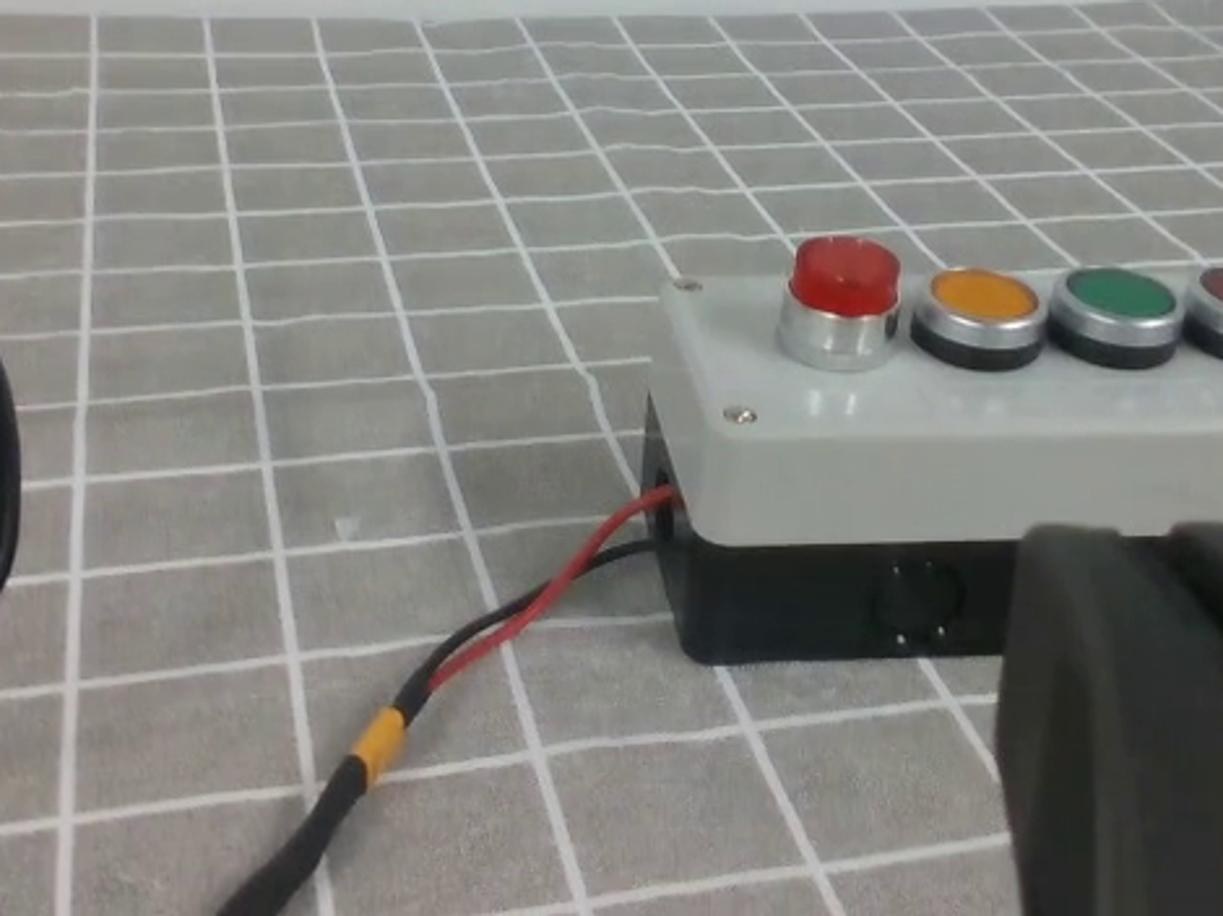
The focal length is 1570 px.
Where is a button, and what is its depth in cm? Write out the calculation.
Pixel: (1112, 316)
Edges: (1052, 318), (1180, 318)
Size in pixels = 1180 - 1052 = 128 px
Physical size: about 2.8 cm
Distance from the camera = focal length * physical size / size in pixels = 1570 * 2.8 / 128 = 34.3 cm
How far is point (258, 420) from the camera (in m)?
0.454
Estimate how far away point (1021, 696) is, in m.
0.108
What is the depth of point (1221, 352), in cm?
36.9
